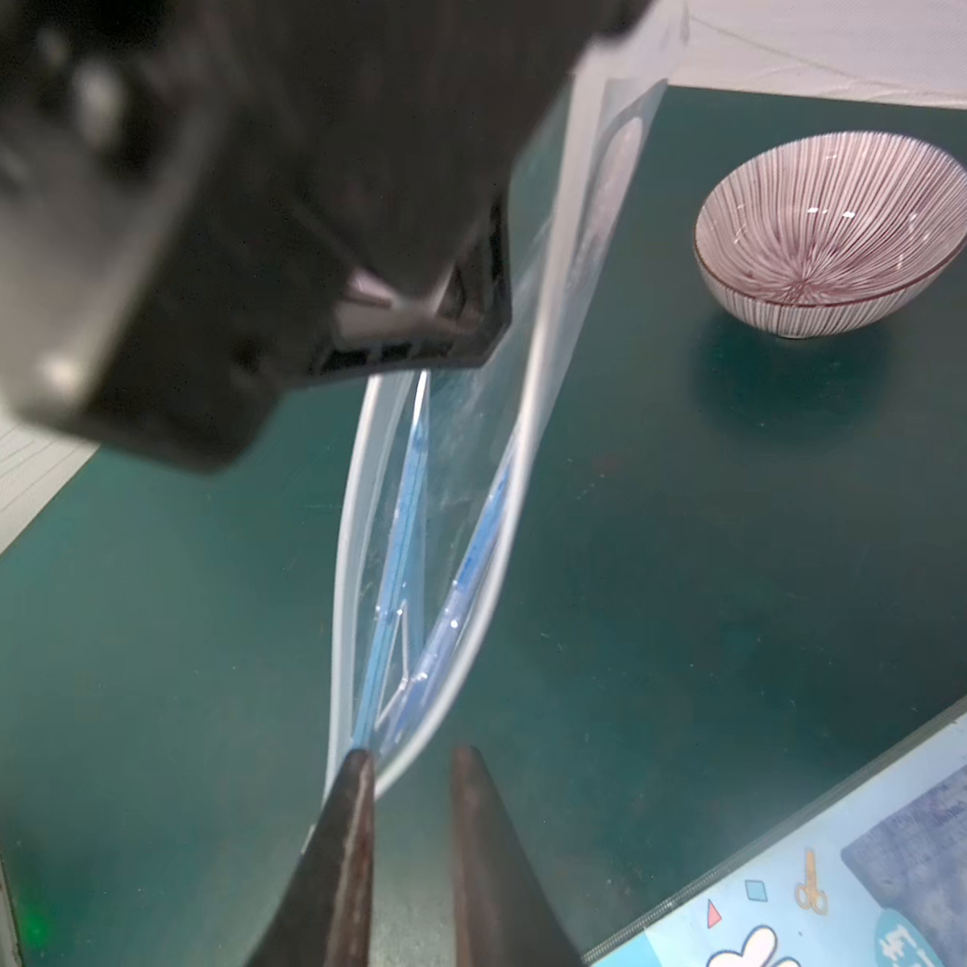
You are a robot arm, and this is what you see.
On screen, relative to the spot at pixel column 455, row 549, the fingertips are lower.
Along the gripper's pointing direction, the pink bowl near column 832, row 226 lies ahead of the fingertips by 276 millimeters.
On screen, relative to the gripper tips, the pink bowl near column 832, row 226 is higher.
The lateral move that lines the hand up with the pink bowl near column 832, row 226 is 242 millimeters to the right.
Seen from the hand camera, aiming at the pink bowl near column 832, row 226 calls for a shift up.
